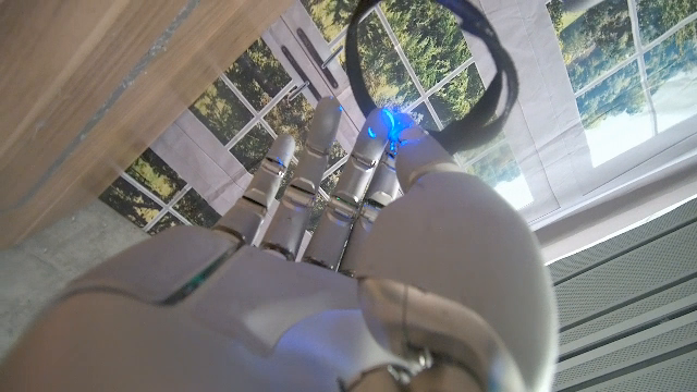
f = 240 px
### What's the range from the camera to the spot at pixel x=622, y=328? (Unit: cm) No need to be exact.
Looks like 101 cm.

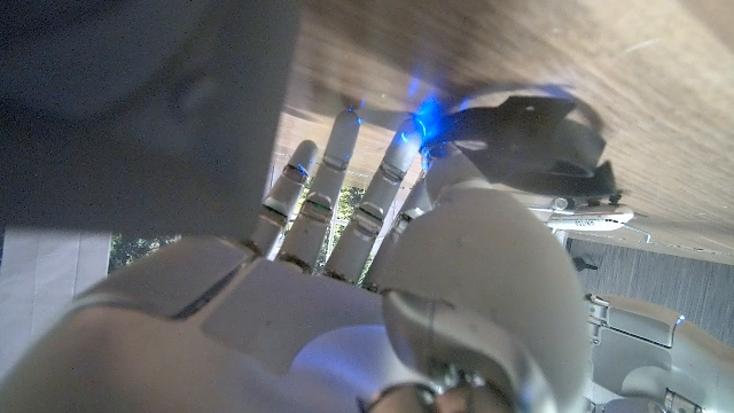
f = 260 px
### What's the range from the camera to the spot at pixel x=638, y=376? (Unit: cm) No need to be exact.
Looks like 23 cm.

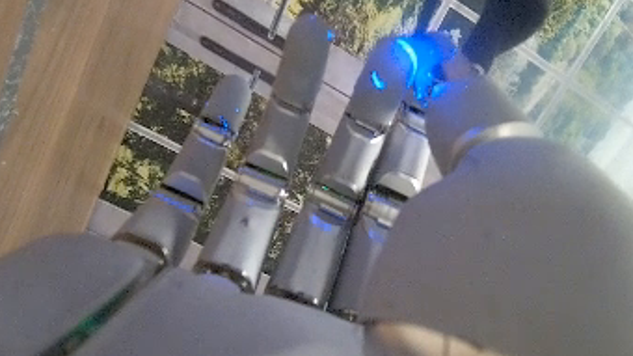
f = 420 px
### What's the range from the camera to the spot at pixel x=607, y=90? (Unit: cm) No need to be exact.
Looks like 54 cm.

